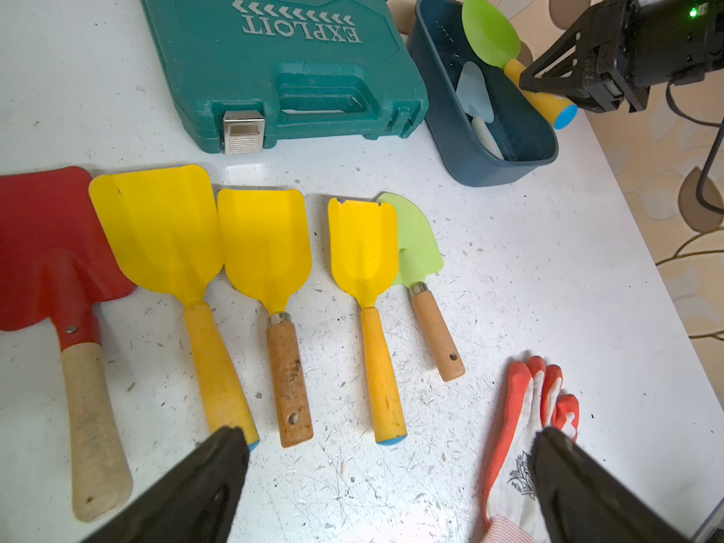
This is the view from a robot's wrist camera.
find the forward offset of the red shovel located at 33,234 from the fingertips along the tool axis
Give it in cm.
about 12.1 cm

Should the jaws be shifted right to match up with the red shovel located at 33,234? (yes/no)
no

